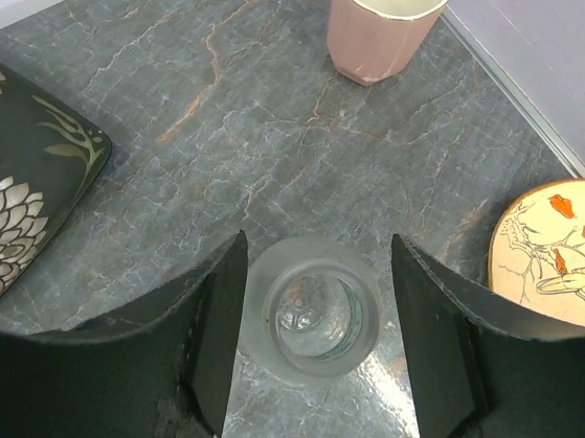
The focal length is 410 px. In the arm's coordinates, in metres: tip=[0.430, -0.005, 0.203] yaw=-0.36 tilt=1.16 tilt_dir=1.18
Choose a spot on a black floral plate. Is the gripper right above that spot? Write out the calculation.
Black floral plate: pixel (49, 151)
Where the gripper would land: (305, 281)
Gap right in the image ≈ -0.203 m
Gap up in the image ≈ 0.099 m
Image right, in the arm's axes = (cos(yaw), sin(yaw)) = (cos(-0.36), sin(-0.36)) = (0.936, -0.352)
Image up, in the arm's axes = (-sin(yaw), cos(yaw)) = (0.352, 0.936)
Move = gap right * image right + gap up * image up = -0.203 * (0.936, -0.352) + 0.099 * (0.352, 0.936) = (-0.155, 0.164) m
Target = tip + move = (0.430, -0.005) + (-0.155, 0.164) = (0.275, 0.159) m
Length of the move = sqrt((-0.155)^2 + 0.164^2) = 0.226 m
Lined up (within 0.02 m)? 0.226 >= 0.02, so no
